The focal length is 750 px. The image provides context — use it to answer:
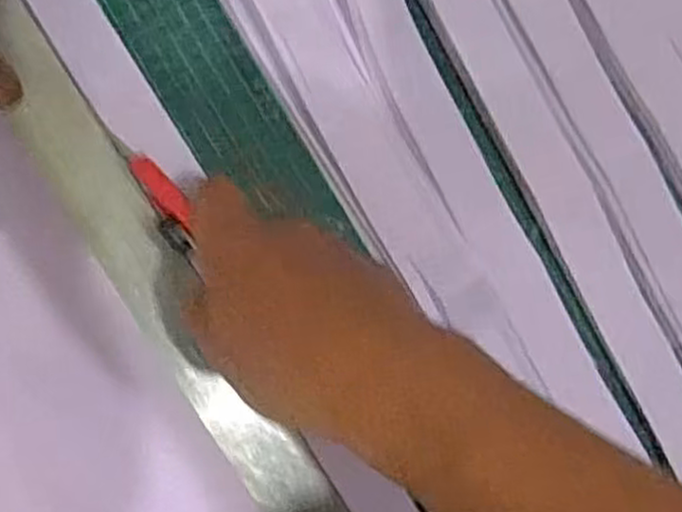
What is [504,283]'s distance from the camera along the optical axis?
0.41m

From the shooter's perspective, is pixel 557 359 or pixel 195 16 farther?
pixel 557 359

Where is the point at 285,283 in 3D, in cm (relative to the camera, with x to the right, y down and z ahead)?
(-2.3, 1.1, 29.9)

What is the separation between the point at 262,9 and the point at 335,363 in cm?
18.5

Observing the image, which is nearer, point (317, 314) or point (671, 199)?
point (317, 314)

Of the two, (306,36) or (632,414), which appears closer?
(306,36)

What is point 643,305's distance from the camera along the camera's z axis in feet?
1.42

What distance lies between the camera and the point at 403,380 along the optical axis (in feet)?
0.90

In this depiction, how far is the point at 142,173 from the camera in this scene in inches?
13.45

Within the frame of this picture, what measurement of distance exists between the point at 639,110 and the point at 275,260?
0.775 ft

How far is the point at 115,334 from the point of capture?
359 mm

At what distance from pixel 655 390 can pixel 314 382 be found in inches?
9.38

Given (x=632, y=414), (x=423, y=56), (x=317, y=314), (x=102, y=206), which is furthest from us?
(x=632, y=414)

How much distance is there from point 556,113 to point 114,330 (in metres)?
0.26

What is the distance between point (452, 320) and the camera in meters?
0.40

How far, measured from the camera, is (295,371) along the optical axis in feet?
0.93

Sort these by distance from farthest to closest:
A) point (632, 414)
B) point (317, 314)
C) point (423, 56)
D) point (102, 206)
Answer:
point (632, 414) → point (423, 56) → point (102, 206) → point (317, 314)

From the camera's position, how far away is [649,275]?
1.420ft

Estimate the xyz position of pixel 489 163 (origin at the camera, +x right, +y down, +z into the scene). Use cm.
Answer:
(7.7, -5.0, 41.9)

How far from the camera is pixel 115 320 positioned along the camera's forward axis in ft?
1.18

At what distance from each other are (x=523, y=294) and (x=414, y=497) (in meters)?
0.17

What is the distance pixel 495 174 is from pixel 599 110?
0.206 ft

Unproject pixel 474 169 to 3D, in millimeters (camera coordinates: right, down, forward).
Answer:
(67, -45, 405)
